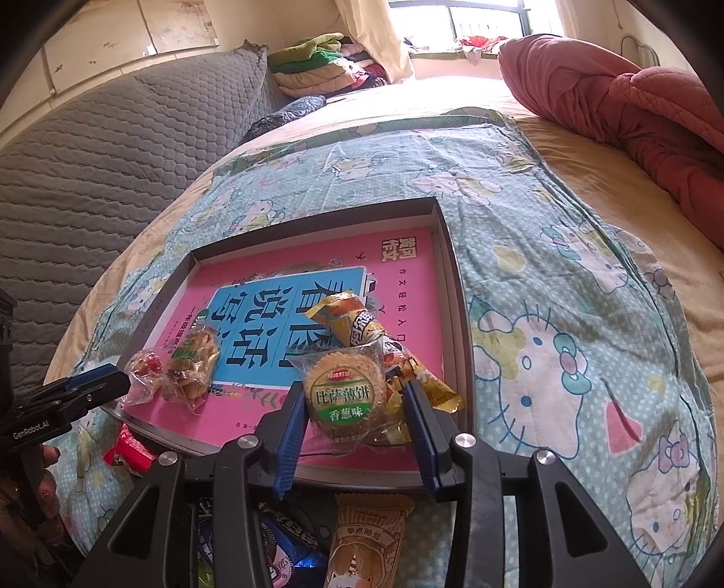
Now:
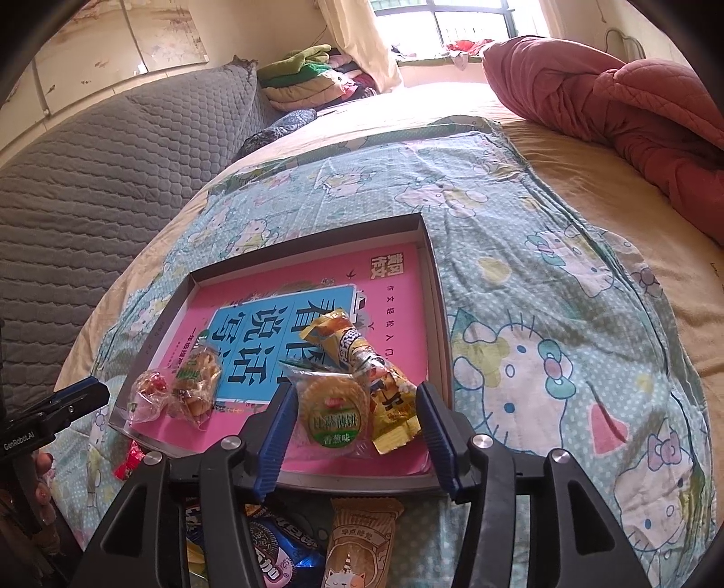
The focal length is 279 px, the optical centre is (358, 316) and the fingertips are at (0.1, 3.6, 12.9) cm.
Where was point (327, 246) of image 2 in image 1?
[335, 227]
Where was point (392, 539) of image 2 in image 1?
[401, 539]
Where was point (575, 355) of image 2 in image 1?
[589, 351]
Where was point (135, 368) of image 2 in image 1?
[129, 348]
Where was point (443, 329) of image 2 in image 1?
[461, 316]
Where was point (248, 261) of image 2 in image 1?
[252, 240]
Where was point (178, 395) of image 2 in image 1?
[173, 376]
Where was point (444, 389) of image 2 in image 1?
[460, 379]
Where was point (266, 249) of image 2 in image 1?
[271, 229]
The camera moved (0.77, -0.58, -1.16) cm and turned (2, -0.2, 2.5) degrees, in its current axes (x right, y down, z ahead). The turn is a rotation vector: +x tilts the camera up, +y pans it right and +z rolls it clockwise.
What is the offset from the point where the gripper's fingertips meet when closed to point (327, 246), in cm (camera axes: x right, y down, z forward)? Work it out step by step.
Match in image 1: (335, 227)
Lens distortion: small
Without the rotation = (335, 227) rotated by (-2, 0.2, -2.5) degrees = (333, 239)
Disparity in y = 239 − 246 = -7 px, too small to triangulate
Estimated depth ≈ 27.9 cm
Right of the camera ≈ -3.2 cm
Down from the camera ≈ -7.2 cm
Offset = (right, down, depth) − fingertips = (-3.2, -7.2, 27.9) − (0.1, 3.6, 12.9) = (-3.3, -10.8, 15.0) cm
Between the fingers? no
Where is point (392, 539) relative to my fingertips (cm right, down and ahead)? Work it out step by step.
Match in image 1: (401, 539)
Lens distortion: too large to triangulate
Estimated depth ≈ 10.3 cm
Right of the camera ≈ 1.7 cm
Down from the camera ≈ 10.9 cm
Offset = (right, down, depth) − fingertips = (1.7, 10.9, 10.3) − (0.1, 3.6, 12.9) = (1.6, 7.3, -2.6) cm
Between the fingers? no
